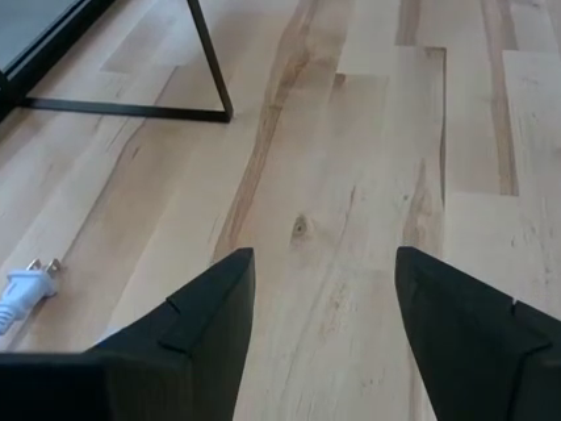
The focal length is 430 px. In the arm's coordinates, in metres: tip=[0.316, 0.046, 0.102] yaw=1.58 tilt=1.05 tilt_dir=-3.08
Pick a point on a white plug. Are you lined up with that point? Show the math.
White plug: pixel (32, 284)
Spot straight below the gripper: (338, 389)
Gap right in the picture ~ -0.165 m
Gap up in the picture ~ 0.054 m
Picture right, in the arm's axes = (cos(yaw), sin(yaw)) = (cos(1.58), sin(1.58)) = (-0.009, 1.000)
Picture up, in the arm's axes = (-sin(yaw), cos(yaw)) = (-1.000, -0.009)
Move = gap right * picture right + gap up * picture up = -0.165 * (-0.009, 1.000) + 0.054 * (-1.000, -0.009) = (-0.053, -0.165) m
Goal = tip + move = (0.316, 0.046) + (-0.053, -0.165) = (0.263, -0.119) m
Distance to move = sqrt((-0.053)**2 + (-0.165)**2) = 0.173 m
Lined up (within 0.02 m)? 0.173 >= 0.02, so no
